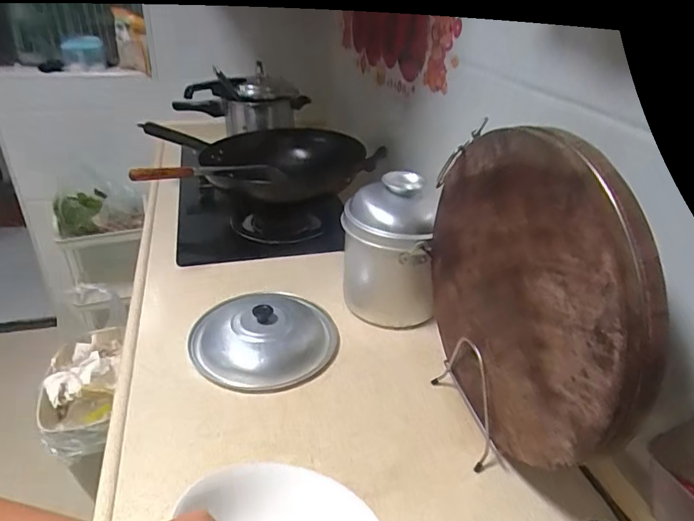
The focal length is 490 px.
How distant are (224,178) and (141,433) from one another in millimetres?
594

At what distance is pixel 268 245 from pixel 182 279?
204 mm

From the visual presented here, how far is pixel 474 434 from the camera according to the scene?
2.198ft

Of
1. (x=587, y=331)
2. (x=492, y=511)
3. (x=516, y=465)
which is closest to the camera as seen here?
(x=587, y=331)

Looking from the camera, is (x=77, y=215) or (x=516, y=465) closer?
(x=516, y=465)

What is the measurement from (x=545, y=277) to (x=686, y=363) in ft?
0.444

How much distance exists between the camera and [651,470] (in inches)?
17.01

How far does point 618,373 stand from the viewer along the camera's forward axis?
1.335 ft

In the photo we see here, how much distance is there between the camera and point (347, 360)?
0.796 m

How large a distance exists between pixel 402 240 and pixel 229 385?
35.3 centimetres

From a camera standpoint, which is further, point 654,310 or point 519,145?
point 519,145

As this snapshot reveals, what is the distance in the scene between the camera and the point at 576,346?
1.494ft

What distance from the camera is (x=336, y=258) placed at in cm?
113.6

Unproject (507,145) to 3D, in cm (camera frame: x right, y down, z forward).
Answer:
(17.5, -12.5, 53.4)

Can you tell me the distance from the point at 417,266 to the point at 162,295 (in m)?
0.552

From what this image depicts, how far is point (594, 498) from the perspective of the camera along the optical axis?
60.0 centimetres

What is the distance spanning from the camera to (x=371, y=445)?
644 millimetres

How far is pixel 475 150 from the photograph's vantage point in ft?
1.997

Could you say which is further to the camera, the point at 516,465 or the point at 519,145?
the point at 516,465

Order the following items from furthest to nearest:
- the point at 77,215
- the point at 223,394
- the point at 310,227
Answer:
the point at 77,215
the point at 310,227
the point at 223,394

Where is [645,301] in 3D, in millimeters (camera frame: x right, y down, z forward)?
(238, 33, 392)

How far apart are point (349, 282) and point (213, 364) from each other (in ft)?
0.925

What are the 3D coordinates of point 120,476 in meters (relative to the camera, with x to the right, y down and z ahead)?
(-0.282, 0.269, 0.612)
